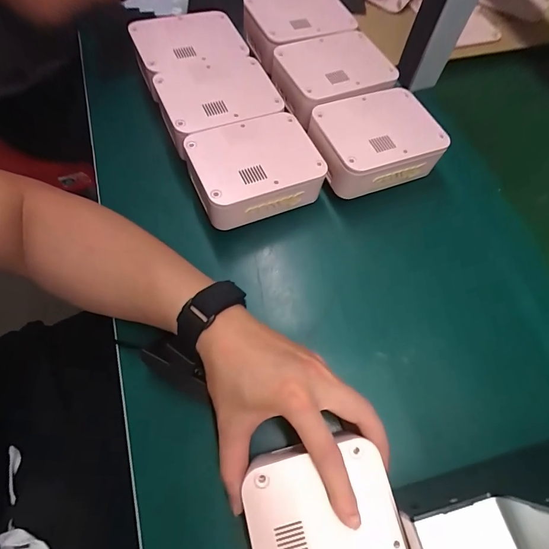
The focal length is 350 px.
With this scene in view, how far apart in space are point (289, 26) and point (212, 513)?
0.53 meters

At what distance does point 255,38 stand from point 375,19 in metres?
0.17

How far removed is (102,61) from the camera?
51.2cm

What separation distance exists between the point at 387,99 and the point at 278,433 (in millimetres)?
371

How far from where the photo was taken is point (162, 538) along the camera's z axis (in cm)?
27.7

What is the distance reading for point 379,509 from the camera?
237 millimetres

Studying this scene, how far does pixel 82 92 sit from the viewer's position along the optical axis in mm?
555

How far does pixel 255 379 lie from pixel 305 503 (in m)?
0.09

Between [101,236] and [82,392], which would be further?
[82,392]

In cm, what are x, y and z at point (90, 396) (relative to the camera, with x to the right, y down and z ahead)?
(-21.4, 14.2, 41.1)

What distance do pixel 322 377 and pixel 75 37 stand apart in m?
0.58

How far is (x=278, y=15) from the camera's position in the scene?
404mm

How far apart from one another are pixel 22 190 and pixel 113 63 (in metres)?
0.30

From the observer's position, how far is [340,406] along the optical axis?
0.833ft

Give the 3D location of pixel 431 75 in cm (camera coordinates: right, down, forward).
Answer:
(19.6, -24.8, 44.1)

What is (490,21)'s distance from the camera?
1.835 feet

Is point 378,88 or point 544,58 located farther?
point 544,58

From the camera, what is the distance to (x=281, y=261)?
1.502 feet

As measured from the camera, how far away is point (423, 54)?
417 mm

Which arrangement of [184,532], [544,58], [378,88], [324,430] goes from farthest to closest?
[544,58]
[378,88]
[184,532]
[324,430]

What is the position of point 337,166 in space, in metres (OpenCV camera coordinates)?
(0.064, -0.110, 0.360)

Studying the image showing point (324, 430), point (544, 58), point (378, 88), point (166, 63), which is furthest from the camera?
point (544, 58)

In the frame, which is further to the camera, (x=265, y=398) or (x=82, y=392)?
(x=82, y=392)
